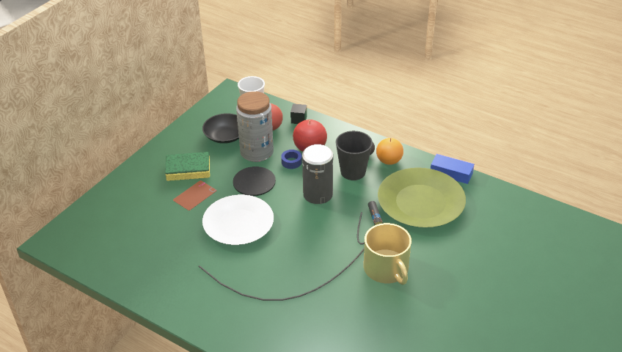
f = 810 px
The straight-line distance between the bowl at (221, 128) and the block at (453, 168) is 0.6 m.
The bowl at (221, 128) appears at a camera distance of 2.0 m.
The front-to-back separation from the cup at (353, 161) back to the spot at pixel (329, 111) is 1.3 m.
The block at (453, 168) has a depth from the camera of 1.8 m.
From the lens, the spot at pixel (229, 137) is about 2.0 m away.
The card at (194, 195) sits 1.8 m from the camera.
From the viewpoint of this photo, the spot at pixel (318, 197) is 1.8 m away.
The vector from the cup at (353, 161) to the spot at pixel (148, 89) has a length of 0.6 m.
